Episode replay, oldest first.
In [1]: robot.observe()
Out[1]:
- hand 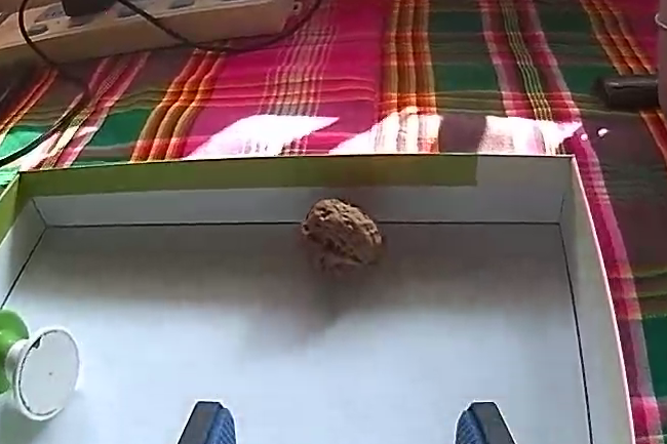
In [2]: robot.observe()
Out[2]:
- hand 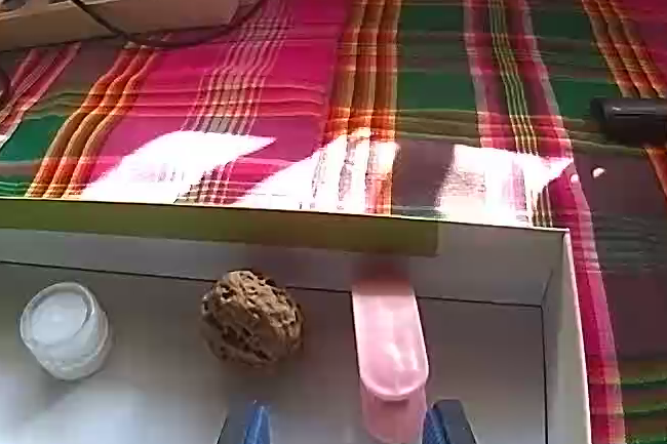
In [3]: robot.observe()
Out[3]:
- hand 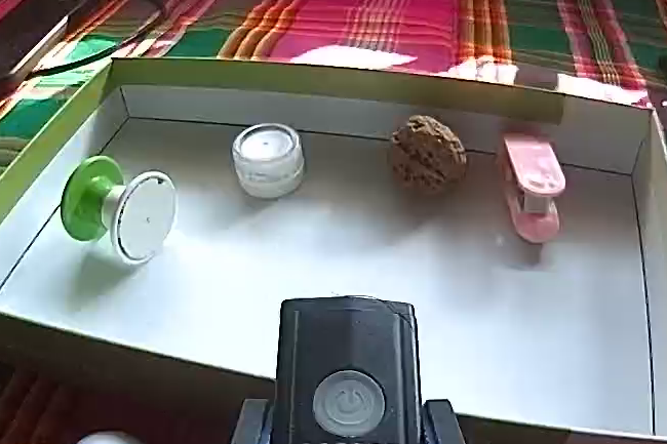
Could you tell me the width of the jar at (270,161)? 27 mm.
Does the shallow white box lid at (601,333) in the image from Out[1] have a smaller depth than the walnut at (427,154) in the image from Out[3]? Yes.
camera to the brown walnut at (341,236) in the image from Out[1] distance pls 224 mm.
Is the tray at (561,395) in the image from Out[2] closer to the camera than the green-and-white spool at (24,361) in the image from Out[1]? Yes.
